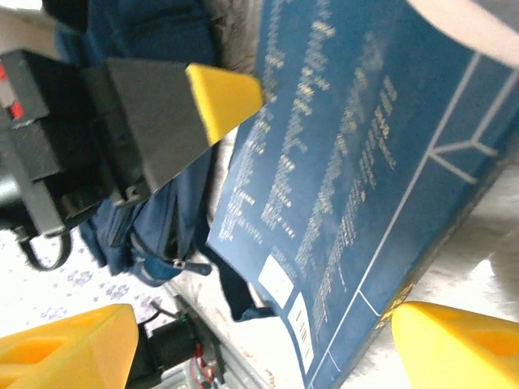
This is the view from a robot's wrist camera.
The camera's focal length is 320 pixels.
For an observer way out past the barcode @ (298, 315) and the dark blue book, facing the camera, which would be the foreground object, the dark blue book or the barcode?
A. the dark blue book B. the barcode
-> B
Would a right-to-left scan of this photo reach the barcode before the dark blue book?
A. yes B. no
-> B
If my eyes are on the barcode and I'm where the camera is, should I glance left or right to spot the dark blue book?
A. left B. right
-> B
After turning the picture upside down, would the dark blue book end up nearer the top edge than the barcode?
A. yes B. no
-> B
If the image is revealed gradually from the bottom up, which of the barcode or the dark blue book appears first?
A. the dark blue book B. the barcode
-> B
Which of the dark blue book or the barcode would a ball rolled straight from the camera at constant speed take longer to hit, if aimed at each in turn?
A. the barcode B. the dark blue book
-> A
